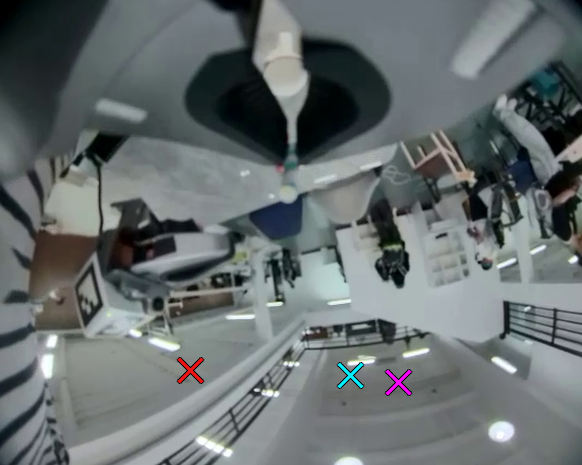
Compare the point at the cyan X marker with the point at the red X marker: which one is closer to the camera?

The point at the red X marker

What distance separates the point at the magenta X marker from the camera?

390 cm

